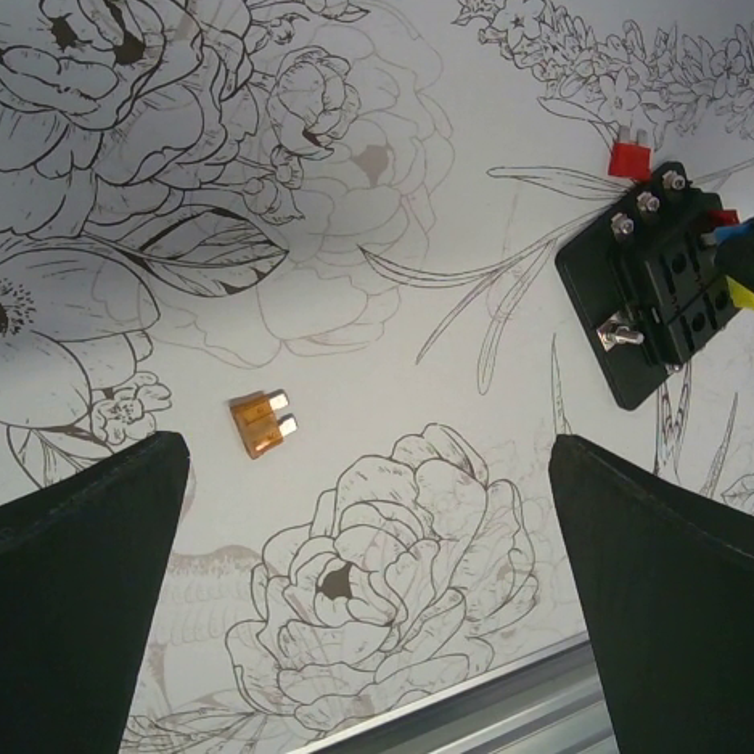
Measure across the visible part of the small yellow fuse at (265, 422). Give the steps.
Physical size ≈ 2.0 cm
Endpoints: (254, 394), (275, 446)
Apparent size = sqrt((275 - 254)^2 + (446 - 394)^2) = 56 px
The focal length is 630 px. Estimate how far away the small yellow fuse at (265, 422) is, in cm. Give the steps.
Distance from the camera = focal length * physical size / apparent size = 630 * 2.0 / 56 = 22.5 cm
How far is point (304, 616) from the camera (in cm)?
23.9
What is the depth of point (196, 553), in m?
0.213
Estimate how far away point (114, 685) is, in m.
0.109
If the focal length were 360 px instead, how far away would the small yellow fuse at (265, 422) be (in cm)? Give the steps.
Distance from the camera = focal length * physical size / apparent size = 360 * 2.0 / 56 = 12.9 cm
